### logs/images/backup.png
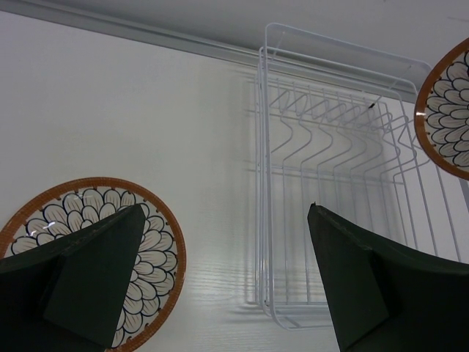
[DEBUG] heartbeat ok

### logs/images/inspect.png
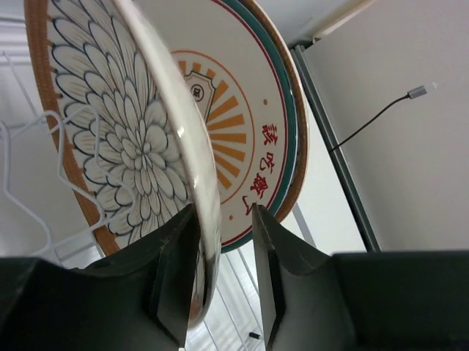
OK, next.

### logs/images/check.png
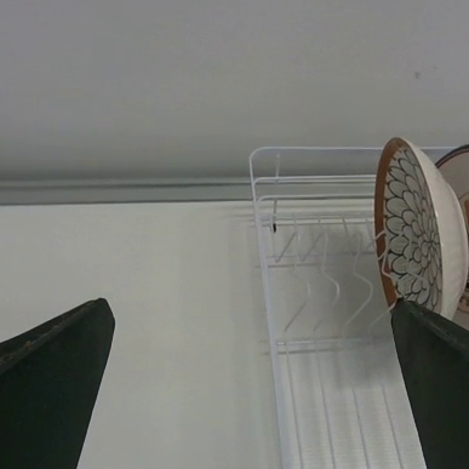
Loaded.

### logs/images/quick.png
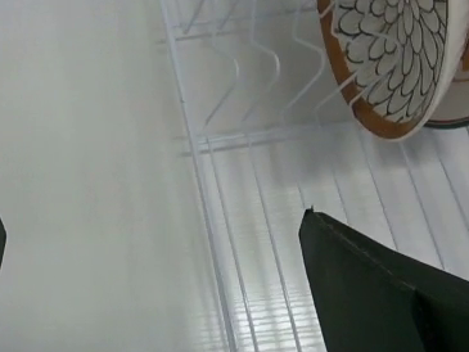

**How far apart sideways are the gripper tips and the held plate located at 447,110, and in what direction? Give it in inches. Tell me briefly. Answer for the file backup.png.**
11.1 inches to the right.

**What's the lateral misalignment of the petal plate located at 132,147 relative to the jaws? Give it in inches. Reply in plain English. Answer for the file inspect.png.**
Roughly 2.3 inches to the left for the petal plate located at 132,147.

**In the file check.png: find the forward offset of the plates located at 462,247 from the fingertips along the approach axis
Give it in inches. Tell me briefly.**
Close to 6.5 inches.

